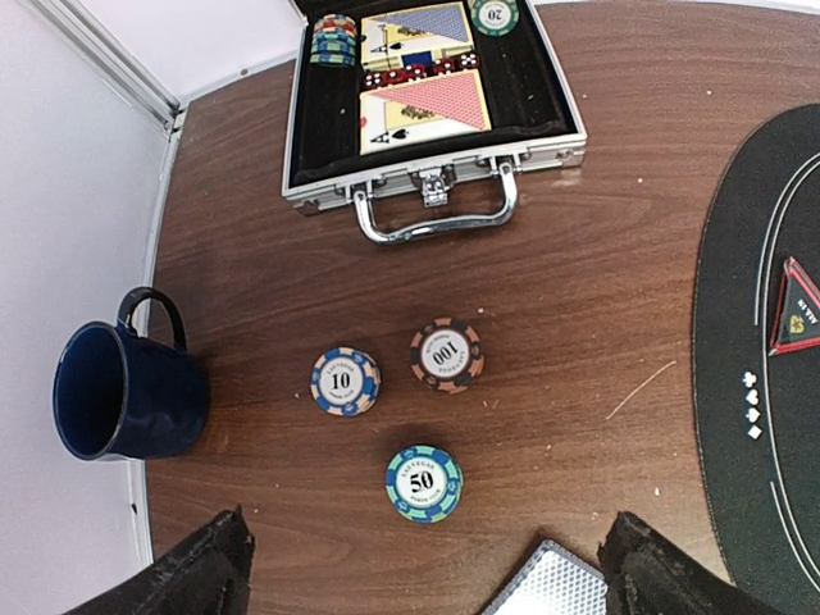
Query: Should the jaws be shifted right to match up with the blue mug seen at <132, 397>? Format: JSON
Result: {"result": false}
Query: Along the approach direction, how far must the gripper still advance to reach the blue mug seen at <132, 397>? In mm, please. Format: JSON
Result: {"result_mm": 107}
